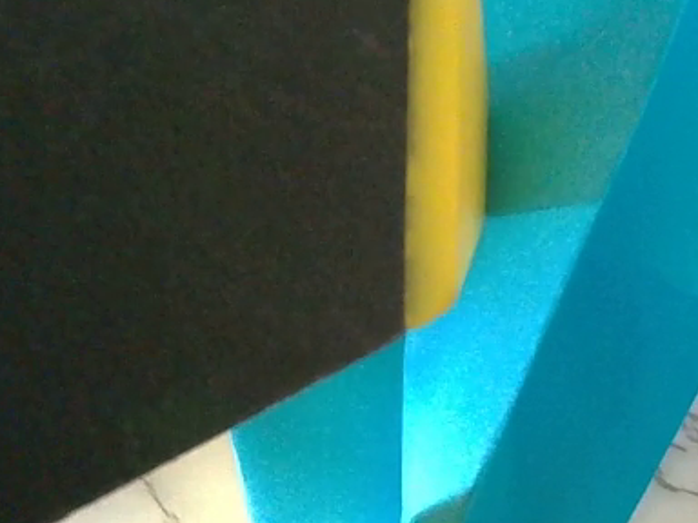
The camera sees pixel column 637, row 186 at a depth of 9 cm.
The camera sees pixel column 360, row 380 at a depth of 10 cm.
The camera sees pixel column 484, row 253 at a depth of 10 cm.
